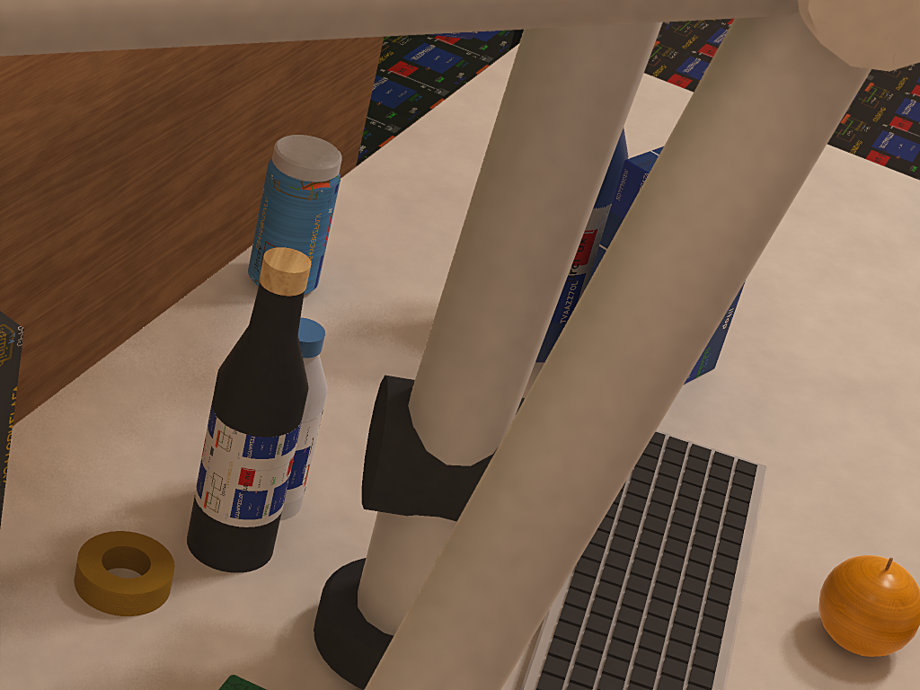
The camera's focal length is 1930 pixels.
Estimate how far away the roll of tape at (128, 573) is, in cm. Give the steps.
Actual size ≈ 6.2 cm
Edge pixels: (77, 565), (171, 581)
Size in pixels = sqrt((171 - 77)^2 + (581 - 565)^2) = 95 px
Distance from the camera = focal length * actual size / size in pixels = 1930 * 6.2 / 95 = 126.0 cm
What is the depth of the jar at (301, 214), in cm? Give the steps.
Actual size ≈ 5.9 cm
Edge pixels: (259, 206), (331, 220)
Size in pixels = sqrt((331 - 259)^2 + (220 - 206)^2) = 73 px
Distance from the camera = focal length * actual size / size in pixels = 1930 * 5.9 / 73 = 156.0 cm
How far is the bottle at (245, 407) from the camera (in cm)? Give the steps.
Actual size ≈ 5.9 cm
Edge pixels: (212, 400), (301, 419)
Size in pixels = sqrt((301 - 212)^2 + (419 - 400)^2) = 91 px
Distance from the camera = focal length * actual size / size in pixels = 1930 * 5.9 / 91 = 125.1 cm
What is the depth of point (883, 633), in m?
1.339
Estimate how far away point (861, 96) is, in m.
4.246
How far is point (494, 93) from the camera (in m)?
2.039
